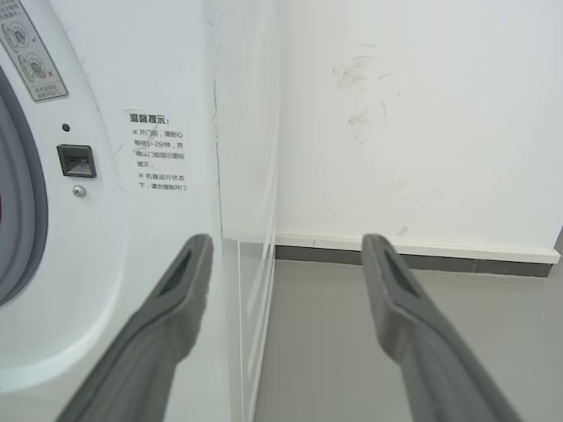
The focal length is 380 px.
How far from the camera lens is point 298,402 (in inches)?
24.77

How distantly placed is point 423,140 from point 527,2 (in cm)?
30.0

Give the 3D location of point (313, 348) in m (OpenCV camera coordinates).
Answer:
(0.063, 0.269, 0.734)

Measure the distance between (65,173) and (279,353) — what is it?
0.571 metres

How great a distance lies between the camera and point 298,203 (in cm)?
92.2

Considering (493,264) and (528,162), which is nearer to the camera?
(528,162)

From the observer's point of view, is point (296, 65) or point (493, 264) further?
point (493, 264)

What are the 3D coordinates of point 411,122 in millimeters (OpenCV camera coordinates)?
(274, -186, 805)

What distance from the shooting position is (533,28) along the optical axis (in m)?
0.700

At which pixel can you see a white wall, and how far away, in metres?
[422,105], 0.787 metres

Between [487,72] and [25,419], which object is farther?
[487,72]

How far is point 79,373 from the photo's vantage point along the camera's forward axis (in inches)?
12.76

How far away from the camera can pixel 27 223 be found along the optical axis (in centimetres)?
28.1

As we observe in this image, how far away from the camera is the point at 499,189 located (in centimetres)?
84.5

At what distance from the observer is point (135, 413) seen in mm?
63

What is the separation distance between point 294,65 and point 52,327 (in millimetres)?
644

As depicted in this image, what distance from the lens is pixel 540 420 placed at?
59.6 centimetres

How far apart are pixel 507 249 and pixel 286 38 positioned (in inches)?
27.75
